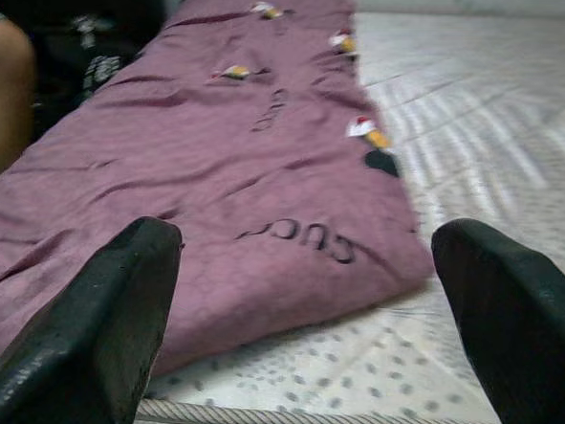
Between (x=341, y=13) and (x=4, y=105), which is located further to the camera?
(x=341, y=13)

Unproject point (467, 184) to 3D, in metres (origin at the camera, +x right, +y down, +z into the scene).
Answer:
(0.226, -0.034, 0.477)

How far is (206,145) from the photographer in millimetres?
494

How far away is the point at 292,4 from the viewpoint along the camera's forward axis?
1.099 meters

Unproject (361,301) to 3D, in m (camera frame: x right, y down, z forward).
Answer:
(0.062, 0.070, 0.305)

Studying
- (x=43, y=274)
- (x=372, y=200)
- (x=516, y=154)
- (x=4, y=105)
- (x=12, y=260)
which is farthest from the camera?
(x=4, y=105)

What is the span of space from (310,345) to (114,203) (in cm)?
23.9

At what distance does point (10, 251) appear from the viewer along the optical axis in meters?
0.334

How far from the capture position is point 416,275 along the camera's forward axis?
32.1 centimetres

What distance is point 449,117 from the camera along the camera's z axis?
63.3cm

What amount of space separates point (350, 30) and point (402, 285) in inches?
34.05

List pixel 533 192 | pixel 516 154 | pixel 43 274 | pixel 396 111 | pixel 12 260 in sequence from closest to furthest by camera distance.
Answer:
pixel 43 274
pixel 12 260
pixel 533 192
pixel 516 154
pixel 396 111

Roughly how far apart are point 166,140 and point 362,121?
0.879ft

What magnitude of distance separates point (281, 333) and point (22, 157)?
1.369 feet

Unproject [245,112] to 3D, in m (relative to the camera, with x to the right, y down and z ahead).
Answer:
(-0.055, -0.145, 0.568)

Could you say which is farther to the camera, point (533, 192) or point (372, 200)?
point (533, 192)

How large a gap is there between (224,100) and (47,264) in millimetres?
393

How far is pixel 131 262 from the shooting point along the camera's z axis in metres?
0.071

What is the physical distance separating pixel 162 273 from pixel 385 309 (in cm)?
26.8

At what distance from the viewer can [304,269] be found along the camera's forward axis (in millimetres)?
280

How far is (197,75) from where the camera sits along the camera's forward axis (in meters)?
0.711

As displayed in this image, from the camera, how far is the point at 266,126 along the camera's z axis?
533mm

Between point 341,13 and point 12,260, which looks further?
point 341,13
